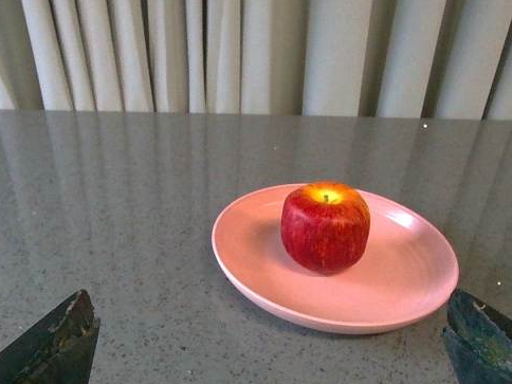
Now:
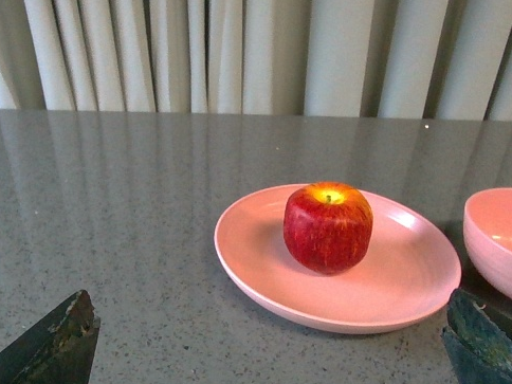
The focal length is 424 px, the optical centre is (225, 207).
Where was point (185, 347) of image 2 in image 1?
[182, 348]
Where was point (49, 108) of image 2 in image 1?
[47, 108]
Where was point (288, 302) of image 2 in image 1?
[285, 302]
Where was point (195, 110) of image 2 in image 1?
[193, 110]
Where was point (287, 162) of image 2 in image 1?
[285, 162]
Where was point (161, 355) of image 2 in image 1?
[158, 356]
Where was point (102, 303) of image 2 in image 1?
[99, 303]
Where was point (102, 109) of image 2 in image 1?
[100, 109]
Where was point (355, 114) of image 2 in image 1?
[354, 114]
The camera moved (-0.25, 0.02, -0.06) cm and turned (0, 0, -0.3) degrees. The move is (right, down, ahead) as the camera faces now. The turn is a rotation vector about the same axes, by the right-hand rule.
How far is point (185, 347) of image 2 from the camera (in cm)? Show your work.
Same point in image 1: (182, 348)
Lens distortion: small
Corrected for the turn = (182, 348) rotated by (0, 0, 0.3) degrees = (181, 348)
Shift in x = 181 − 185 = -4 px, too small to triangulate
Depth ≈ 27.7 cm
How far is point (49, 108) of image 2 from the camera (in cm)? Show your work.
Same point in image 1: (47, 108)
Lens distortion: small
Corrected for the turn = (47, 108) rotated by (0, 0, 0.3) degrees = (48, 107)
Shift in x = 48 − 49 = -1 px, too small to triangulate
Depth ≈ 73.7 cm
